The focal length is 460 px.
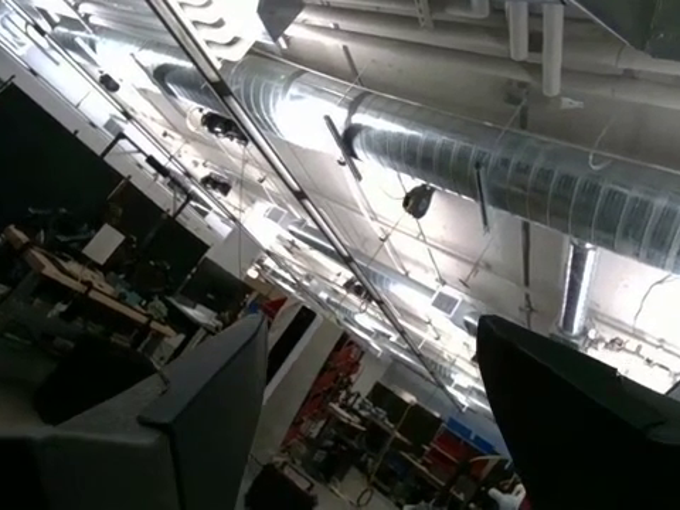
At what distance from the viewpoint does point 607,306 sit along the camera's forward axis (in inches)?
145.48

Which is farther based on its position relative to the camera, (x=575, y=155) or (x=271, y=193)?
(x=271, y=193)

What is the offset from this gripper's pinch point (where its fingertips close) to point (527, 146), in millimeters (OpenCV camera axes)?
(1026, -618, 2422)

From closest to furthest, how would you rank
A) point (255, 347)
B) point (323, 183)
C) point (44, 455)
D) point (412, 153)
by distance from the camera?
1. point (44, 455)
2. point (255, 347)
3. point (412, 153)
4. point (323, 183)

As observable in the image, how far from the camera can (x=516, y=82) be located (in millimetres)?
2534

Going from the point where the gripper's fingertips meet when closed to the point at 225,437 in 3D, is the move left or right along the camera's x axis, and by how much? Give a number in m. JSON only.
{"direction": "left", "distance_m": 0.029}

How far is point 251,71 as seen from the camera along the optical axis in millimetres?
3587

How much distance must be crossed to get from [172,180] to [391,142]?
280.6 cm

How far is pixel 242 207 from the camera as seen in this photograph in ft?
17.105

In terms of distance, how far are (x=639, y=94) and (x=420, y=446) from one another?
3769 millimetres

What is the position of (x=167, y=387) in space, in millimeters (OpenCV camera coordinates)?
(-26, 20, 68)

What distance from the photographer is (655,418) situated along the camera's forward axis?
0.061 meters

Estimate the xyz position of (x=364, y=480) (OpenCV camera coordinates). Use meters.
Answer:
(0.250, 2.287, 4.604)

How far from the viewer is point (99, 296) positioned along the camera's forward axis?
319.9 centimetres

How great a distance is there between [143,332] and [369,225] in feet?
8.491

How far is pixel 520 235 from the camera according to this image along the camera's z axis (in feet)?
11.840

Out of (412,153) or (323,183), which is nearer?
(412,153)

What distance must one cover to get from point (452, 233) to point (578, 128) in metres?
1.803

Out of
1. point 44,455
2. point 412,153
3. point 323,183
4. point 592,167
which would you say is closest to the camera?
point 44,455

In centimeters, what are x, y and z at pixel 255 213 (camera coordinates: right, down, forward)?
(-96.2, -47.7, 523.9)

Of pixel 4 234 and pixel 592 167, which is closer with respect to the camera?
pixel 592 167

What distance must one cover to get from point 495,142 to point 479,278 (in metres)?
2.355

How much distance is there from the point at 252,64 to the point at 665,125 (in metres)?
2.812

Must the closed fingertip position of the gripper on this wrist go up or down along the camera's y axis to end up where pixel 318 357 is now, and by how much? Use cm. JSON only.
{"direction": "down", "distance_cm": 100.3}

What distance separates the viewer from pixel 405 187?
3900mm

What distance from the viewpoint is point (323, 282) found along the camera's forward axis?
213.41 inches

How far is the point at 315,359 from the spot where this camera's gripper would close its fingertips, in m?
4.559
